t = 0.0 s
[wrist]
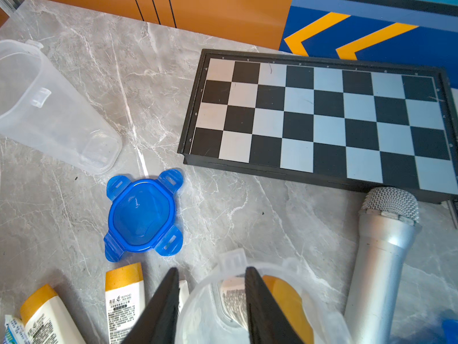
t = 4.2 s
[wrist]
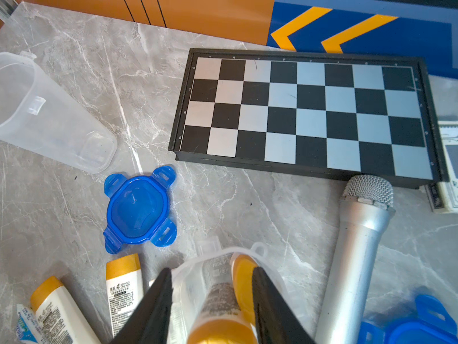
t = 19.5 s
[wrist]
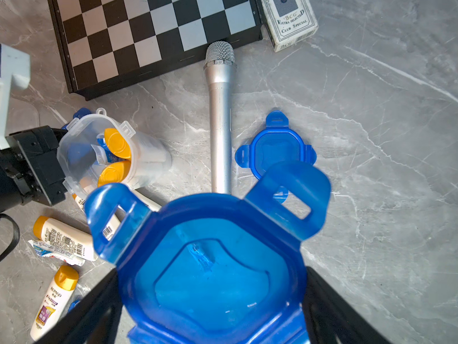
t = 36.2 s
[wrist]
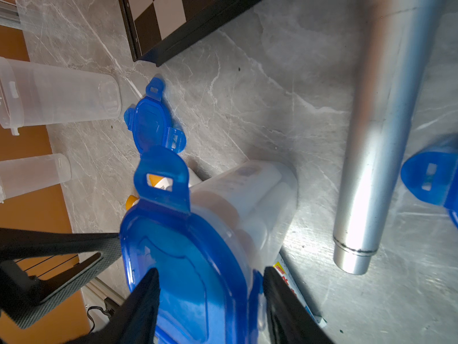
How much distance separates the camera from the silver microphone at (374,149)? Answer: The depth is 14.0cm.
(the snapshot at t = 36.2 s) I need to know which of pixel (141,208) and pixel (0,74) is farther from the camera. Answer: That would be pixel (0,74).
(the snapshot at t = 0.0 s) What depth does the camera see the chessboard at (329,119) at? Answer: 24.4cm or so.
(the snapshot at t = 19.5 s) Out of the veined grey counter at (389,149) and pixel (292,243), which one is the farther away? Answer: The veined grey counter at (389,149), by depth.
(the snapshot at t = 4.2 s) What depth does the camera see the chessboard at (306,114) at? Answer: 25.3cm.
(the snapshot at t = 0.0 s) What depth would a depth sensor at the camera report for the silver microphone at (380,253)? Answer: Estimated at 20.4cm.
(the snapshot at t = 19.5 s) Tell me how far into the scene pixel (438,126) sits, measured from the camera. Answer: 31.2cm from the camera.
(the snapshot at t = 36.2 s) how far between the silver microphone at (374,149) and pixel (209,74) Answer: Estimated: 17.0cm.
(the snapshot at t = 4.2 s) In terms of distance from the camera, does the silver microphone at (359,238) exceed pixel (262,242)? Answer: No.
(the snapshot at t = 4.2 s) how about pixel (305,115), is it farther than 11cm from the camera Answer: Yes.
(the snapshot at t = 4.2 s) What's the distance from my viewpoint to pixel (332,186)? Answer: I'd estimate 26.7cm.
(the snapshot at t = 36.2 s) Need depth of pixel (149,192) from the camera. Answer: Roughly 8.7cm from the viewpoint.
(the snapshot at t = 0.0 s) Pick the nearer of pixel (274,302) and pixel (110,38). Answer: Pixel (274,302) is nearer the lens.
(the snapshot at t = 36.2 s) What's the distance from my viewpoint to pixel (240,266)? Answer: Close to 7.8cm.
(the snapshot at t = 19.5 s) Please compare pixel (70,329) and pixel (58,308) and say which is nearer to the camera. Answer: The nearer one is pixel (70,329).
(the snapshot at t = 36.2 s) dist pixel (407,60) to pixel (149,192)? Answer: About 15.9cm apart.
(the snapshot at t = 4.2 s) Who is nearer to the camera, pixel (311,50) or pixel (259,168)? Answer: Pretty sure it's pixel (259,168).
